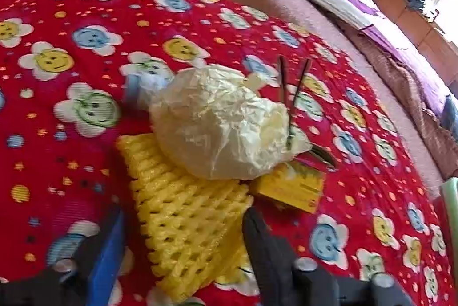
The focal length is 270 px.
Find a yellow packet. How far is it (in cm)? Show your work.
Position in the image: (296, 185)
Opposite edges: (281, 202), (296, 160)
Apparent span = sqrt((296 - 281)^2 + (202 - 160)^2) = 45 px
Real span: about 2.5 cm
Distance = focal length * real span / apparent span = 270 * 2.5 / 45 = 15.0 cm
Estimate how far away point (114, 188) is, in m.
0.131
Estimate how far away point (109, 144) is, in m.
0.144
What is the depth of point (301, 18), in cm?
76.0
